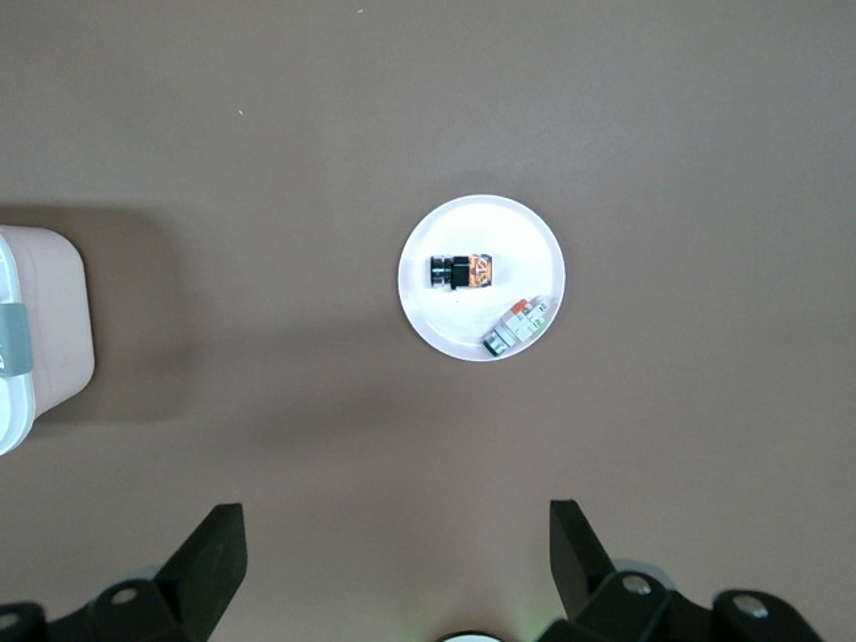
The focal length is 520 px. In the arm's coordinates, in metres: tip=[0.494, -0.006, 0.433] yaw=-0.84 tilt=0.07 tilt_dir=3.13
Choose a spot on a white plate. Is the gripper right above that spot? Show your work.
White plate: pixel (452, 320)
Going straight down, the gripper lands at: (434, 312)
Gap right in the picture ≈ 0.021 m
Gap up in the picture ≈ -0.009 m
Picture right, in the arm's axes = (cos(yaw), sin(yaw)) = (cos(-0.84), sin(-0.84)) = (0.667, -0.745)
Picture up, in the arm's axes = (-sin(yaw), cos(yaw)) = (0.745, 0.667)
Move = gap right × picture right + gap up × picture up = 0.021 × (0.667, -0.745) + (-0.009) × (0.745, 0.667) = (0.007, -0.022) m
Goal = tip + move = (0.494, -0.006) + (0.007, -0.022) = (0.501, -0.028) m
Distance to move = √(0.007² + (-0.022)²) = 0.023 m
Lined up (within 0.02 m)? 0.023 ≥ 0.02, so no
